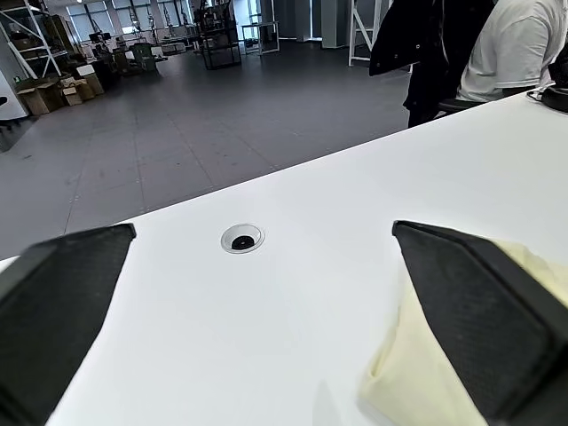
Input: The spot at pixel x=290, y=259 is how far from the camera?
Output: About 35.4 centimetres
Input: how far away is the spot at pixel x=259, y=260 from the camera in this shot
Output: About 36.0 centimetres
Input: Is the T-shirt at x=390, y=390 out past 30 centimetres from the camera? (yes/no)
Output: No
Input: Which is nearest the camera out of the spot at pixel x=440, y=306 and the spot at pixel x=239, y=398?
Output: The spot at pixel x=440, y=306
Input: Report the point-to-point distance between the T-shirt at x=390, y=390 and the spot at pixel x=290, y=259.
Output: About 18.2 centimetres
Input: Compared to the spot at pixel x=103, y=275, how much farther from the lens is the spot at pixel x=164, y=405?
Output: About 14.5 centimetres
Input: How far does the spot at pixel x=512, y=55 lie from the point of view of this shot?
Output: About 102.0 centimetres
Input: Q: distance between the spot at pixel x=239, y=398 and the spot at pixel x=103, y=275?
Output: About 19.3 centimetres
